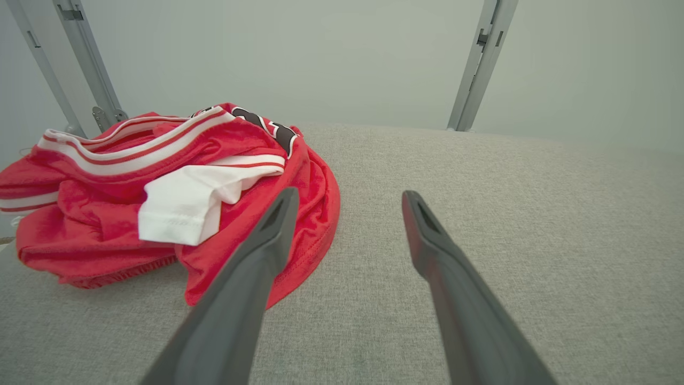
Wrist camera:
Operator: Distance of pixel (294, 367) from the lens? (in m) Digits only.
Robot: 0.152
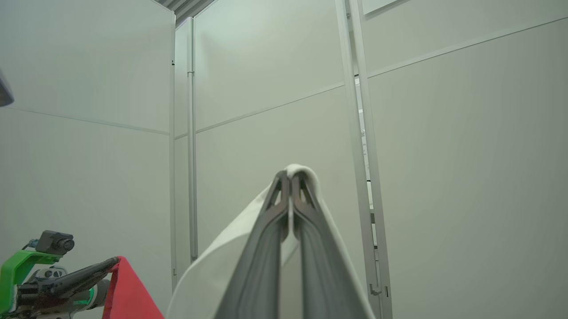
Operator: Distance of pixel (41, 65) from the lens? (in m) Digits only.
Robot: 0.634
